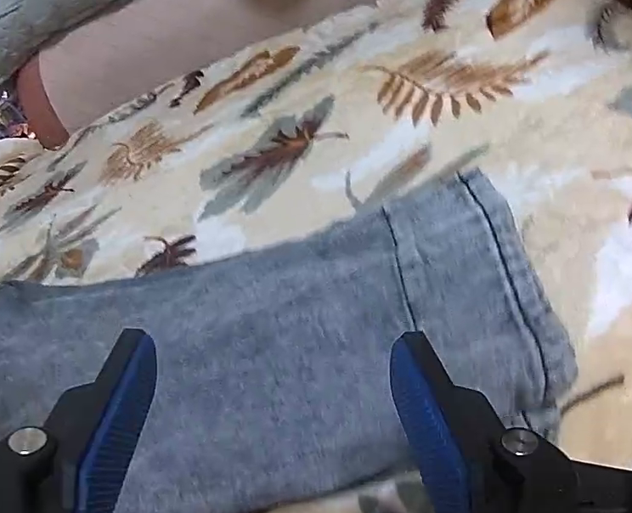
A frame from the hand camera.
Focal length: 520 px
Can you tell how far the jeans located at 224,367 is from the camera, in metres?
0.278 metres.

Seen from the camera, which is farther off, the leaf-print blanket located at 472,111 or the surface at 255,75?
The surface at 255,75.

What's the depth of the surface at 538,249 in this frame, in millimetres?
268 millimetres.

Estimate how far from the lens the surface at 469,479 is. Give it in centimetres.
7.5 centimetres.

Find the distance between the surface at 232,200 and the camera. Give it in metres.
0.452 metres.

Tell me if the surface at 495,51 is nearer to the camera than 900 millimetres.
Yes.

